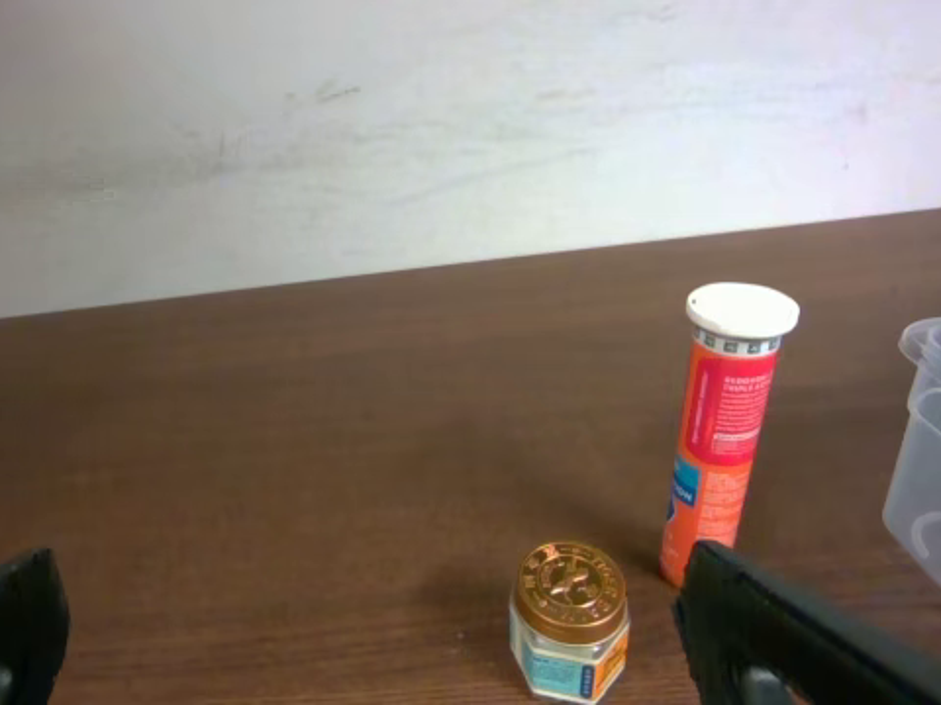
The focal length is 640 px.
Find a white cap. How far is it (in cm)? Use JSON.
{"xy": [736, 310], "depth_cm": 22.0}
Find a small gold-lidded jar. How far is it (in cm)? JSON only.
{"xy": [569, 608], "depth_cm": 21.9}
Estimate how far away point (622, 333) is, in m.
0.48
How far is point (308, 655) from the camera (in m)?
0.28
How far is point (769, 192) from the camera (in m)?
0.60
